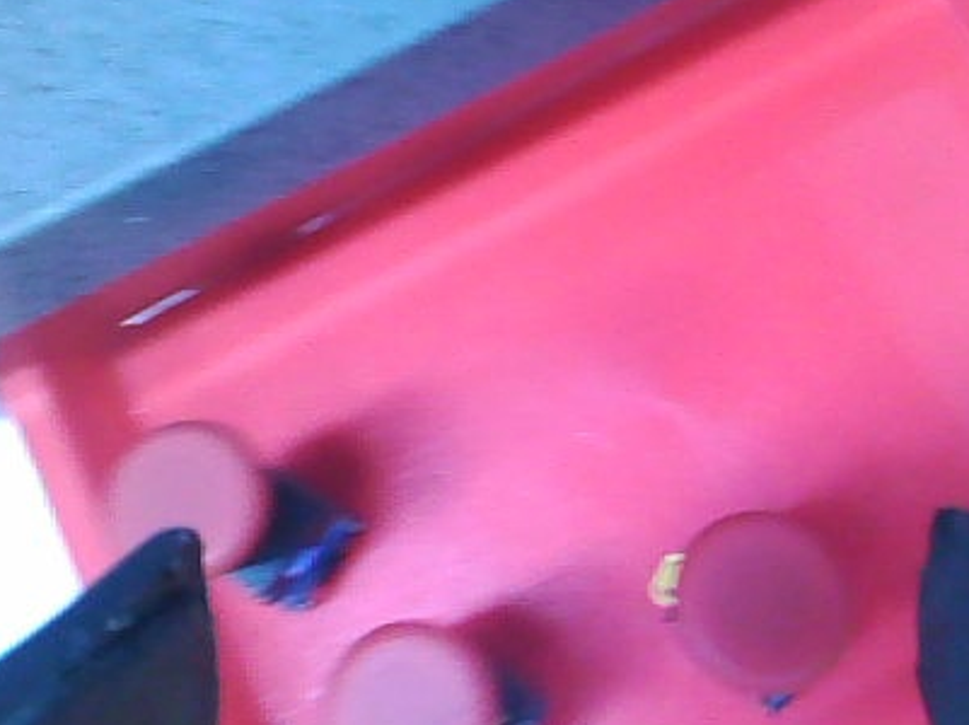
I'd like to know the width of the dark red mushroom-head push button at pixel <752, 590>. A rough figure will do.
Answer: ~0.04 meters
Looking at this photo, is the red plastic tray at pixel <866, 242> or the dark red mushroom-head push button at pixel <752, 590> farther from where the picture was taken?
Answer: the red plastic tray
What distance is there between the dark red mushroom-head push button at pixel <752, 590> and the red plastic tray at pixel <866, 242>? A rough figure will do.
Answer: ~0.14 meters
